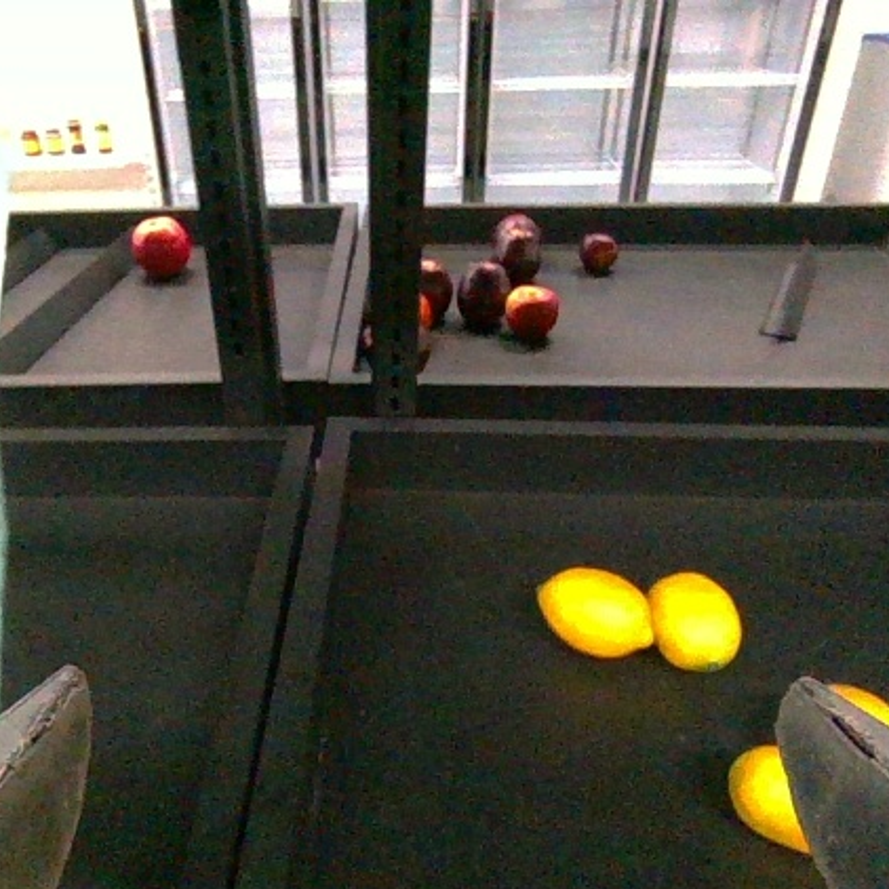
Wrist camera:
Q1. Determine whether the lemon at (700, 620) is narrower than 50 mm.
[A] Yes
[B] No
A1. [B] No

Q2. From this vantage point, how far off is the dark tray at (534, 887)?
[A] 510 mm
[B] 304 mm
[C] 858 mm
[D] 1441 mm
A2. [A] 510 mm

